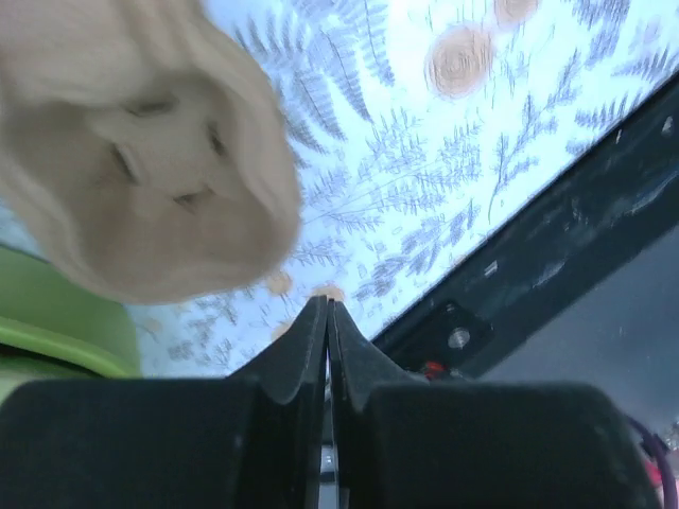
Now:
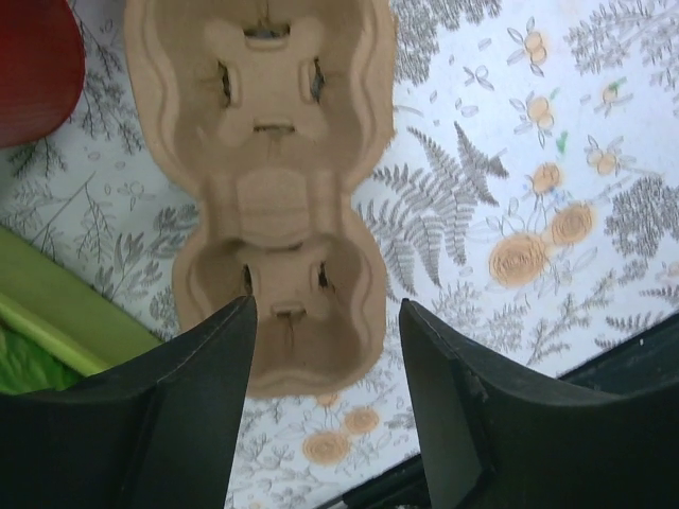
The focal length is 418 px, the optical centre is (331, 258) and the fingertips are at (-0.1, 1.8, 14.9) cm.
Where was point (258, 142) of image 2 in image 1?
out of view
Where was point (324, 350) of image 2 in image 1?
[237, 232]
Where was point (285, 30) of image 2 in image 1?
out of view
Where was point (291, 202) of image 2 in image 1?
[87, 18]
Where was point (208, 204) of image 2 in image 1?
out of view
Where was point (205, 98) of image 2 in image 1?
out of view
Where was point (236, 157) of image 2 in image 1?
out of view
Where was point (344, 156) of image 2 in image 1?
out of view
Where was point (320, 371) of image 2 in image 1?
[234, 259]
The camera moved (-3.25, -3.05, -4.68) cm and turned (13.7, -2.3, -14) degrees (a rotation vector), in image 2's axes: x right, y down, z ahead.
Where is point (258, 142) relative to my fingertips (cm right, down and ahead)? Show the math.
Match in image 1: out of view, so can't triangulate
Depth by eye: about 21.4 cm
Right of the camera = (x - centre x) * depth / focal length = (258 - 331) * 21.4 / 418 = -3.7 cm
Down from the camera = (y - centre y) * depth / focal length = (142 - 258) * 21.4 / 418 = -5.9 cm
From the fingertips = (right, down, depth) - fingertips = (-3.7, -5.9, 21.4) - (-0.1, 1.8, 14.9) = (-3.6, -7.7, 6.5) cm
Would closing now pinch that exact spot? no
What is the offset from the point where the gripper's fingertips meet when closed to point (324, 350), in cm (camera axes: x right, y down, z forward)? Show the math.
Match in image 1: (237, 232)
Lens distortion: small
Corrected for the turn = (237, 232) rotated by (-13.7, 2.3, 14) degrees = (251, 311)
Parallax in x = 251 - 324 = -73 px
Pixels from centre = 251 - 331 = -80 px
Depth = (focal length * move right - pixels from centre * move ahead) / parallax = (418 * (-3.25) - (-80) * (-4.68)) / (-73) = (-1358.5 - 374.4) / (-73) = -1732.9 / (-73) = 23.7 cm
Right of the camera = (x - centre x) * depth / focal length = (324 - 331) * 23.7 / 418 = -0.4 cm
Down from the camera = (y - centre y) * depth / focal length = (350 - 258) * 23.7 / 418 = 5.2 cm
From the fingertips = (right, down, depth) - fingertips = (-0.4, 5.2, 23.7) - (-0.1, 1.8, 14.9) = (-0.3, 3.4, 8.8) cm
Would closing now pinch that exact spot? no
